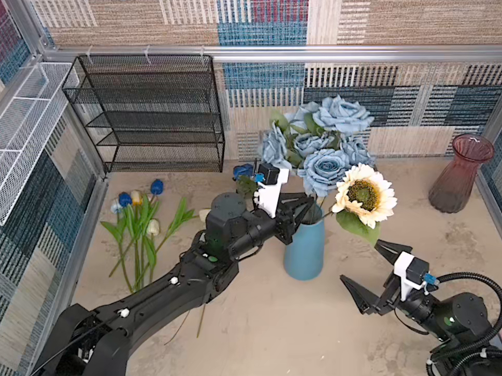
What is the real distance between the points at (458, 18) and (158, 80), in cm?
76.7
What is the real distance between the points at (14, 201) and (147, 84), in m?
0.490
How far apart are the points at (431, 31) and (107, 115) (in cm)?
87.9
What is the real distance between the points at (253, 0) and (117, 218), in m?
0.660
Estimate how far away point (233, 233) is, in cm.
64.5
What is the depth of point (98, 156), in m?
1.205
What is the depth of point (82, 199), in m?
1.168
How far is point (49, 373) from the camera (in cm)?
45.2
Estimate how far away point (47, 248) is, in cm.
97.7
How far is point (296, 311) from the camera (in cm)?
93.6
